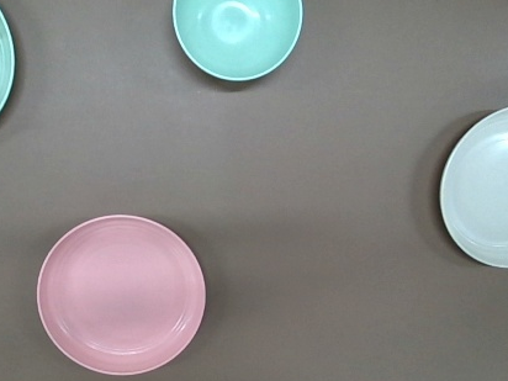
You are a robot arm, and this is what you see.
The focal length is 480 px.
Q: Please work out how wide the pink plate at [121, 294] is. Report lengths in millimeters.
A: The width across the pink plate at [121, 294] works out to 199 mm.
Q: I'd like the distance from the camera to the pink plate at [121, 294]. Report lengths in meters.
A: In camera coordinates, the pink plate at [121, 294] has a depth of 0.588 m.
